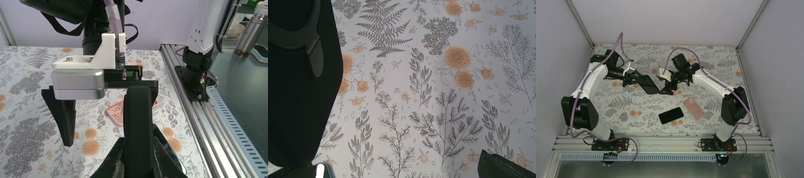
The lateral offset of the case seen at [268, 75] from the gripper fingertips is 0.04 m left.
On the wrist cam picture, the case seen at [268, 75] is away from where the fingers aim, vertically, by 0.06 m up.
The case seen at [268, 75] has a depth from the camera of 0.05 m.
